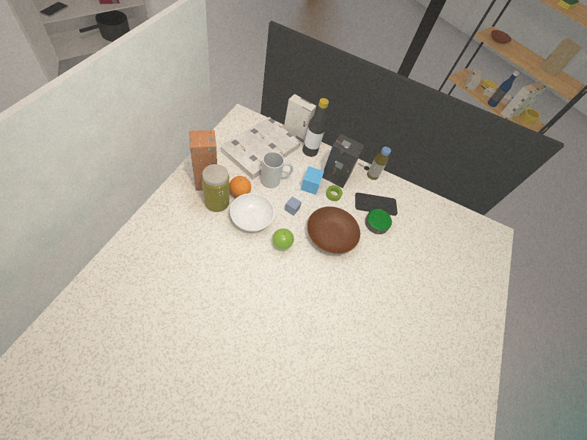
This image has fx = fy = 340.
> is the bottle seen at x=315, y=130 further away than 2000 millimetres from cam
No.
> Camera-wise, the box seen at x=202, y=153 or the point at x=522, y=209, which is closer?
The box seen at x=202, y=153.
> please estimate depth for the phone seen at x=376, y=203
1193 millimetres.
> Distance from the phone seen at x=376, y=203 to the box seen at x=202, y=153?
610 millimetres.
> Need depth of the point at x=237, y=166 from the camera.
1193 millimetres.
> The point at x=547, y=183 or the point at x=240, y=224, which one's closer?
The point at x=240, y=224.
> Measure the straight-line distance from the bottle seen at x=315, y=130 to the point at x=547, y=183.
2030 millimetres.
> How far do you reckon the point at x=522, y=209 is from the point at x=152, y=215?
2197 millimetres.
